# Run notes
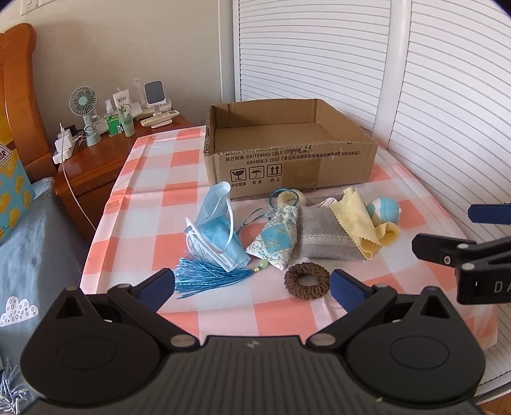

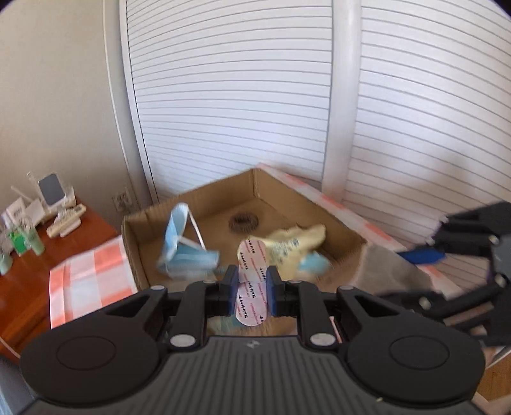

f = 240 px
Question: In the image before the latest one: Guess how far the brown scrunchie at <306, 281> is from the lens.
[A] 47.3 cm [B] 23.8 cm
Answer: [B] 23.8 cm

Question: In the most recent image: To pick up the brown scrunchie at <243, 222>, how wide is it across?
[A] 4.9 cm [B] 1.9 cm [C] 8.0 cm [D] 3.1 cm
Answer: [A] 4.9 cm

